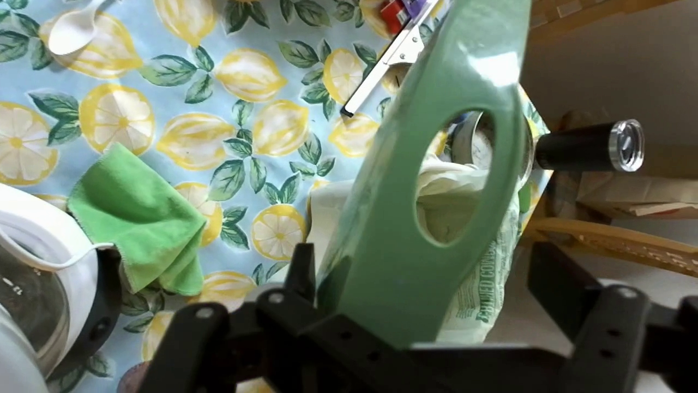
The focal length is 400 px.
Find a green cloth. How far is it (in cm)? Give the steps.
Pixel: (133, 219)
Edges: (85, 172), (201, 288)
Span in pixels = √((201 − 85)² + (288 − 172)²) = 164 px
Physical span ≈ 16.9 cm
Depth = focal length × physical span ÷ span in pixels = 400 × 16.9 ÷ 164 = 41.2 cm
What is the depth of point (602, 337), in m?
0.09
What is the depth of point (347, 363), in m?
0.08
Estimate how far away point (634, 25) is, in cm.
115.7
